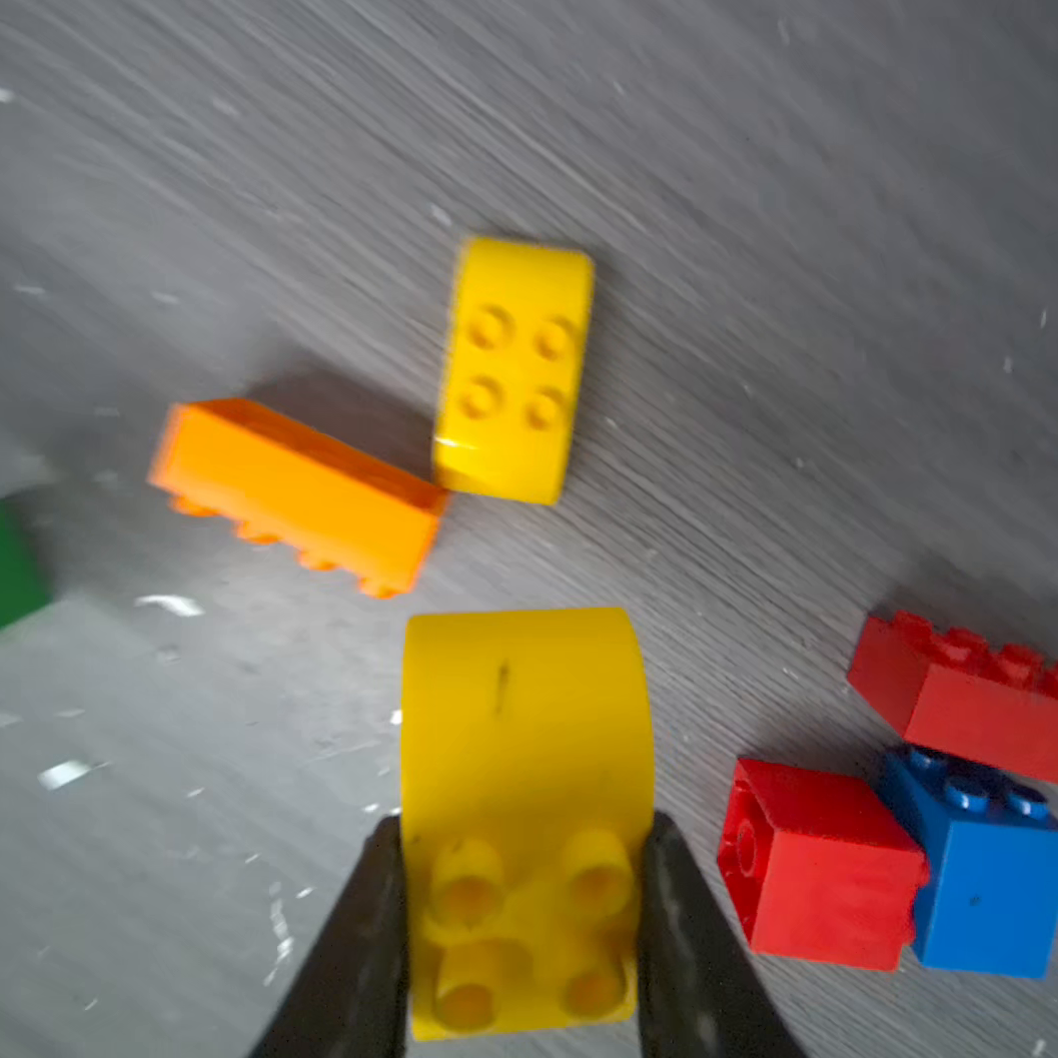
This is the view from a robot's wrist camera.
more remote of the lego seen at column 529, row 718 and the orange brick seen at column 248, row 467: orange brick
